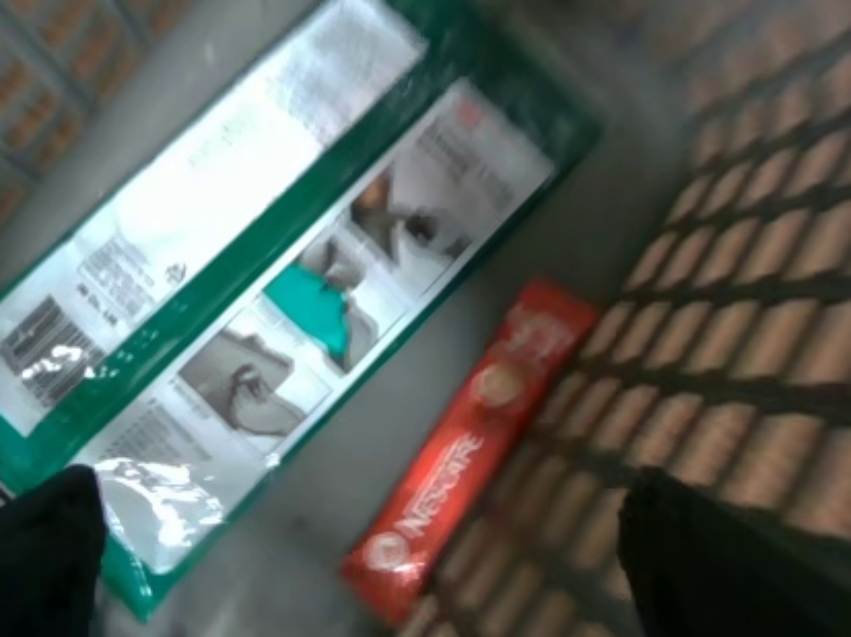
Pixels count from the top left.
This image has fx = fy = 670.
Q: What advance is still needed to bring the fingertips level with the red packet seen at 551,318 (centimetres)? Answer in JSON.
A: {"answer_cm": 18.0}
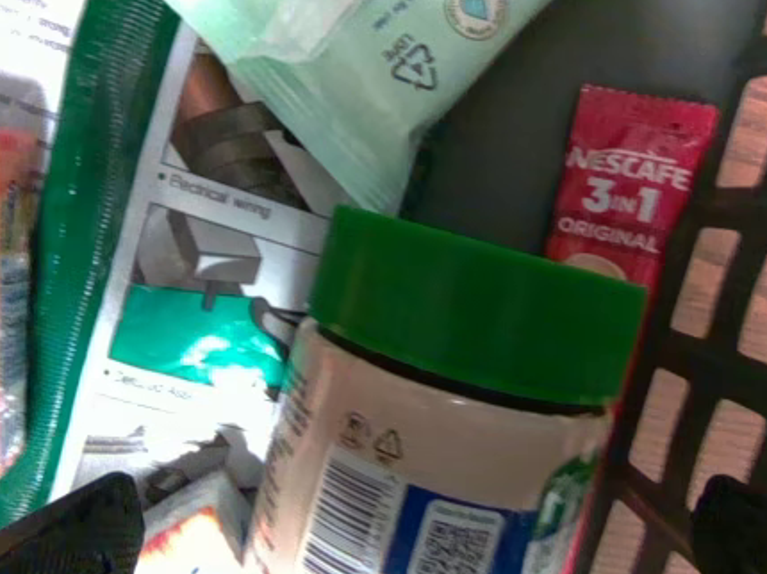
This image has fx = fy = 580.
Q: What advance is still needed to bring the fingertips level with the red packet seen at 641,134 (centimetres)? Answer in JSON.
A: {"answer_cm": 8.0}
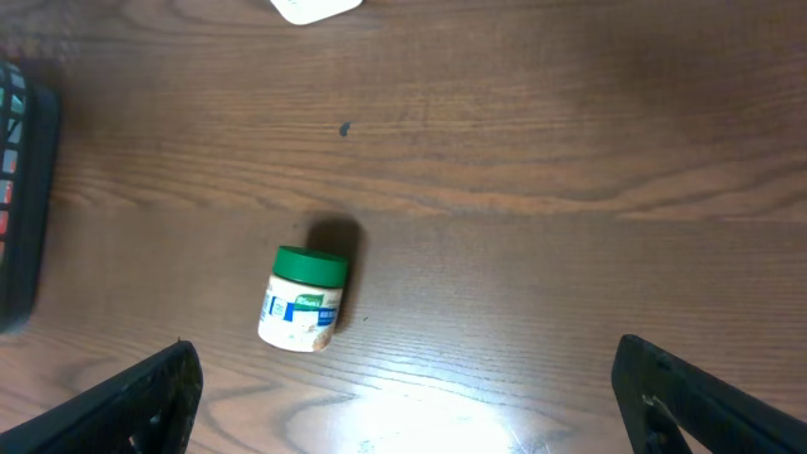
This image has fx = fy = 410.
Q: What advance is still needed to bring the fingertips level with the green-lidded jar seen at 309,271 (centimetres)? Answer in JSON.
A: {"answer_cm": 23.0}
